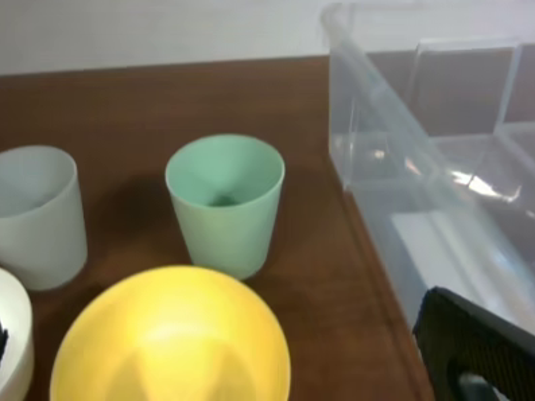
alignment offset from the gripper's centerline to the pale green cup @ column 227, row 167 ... right: 0.010m, then down: 0.077m
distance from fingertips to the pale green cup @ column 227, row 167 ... 0.235m
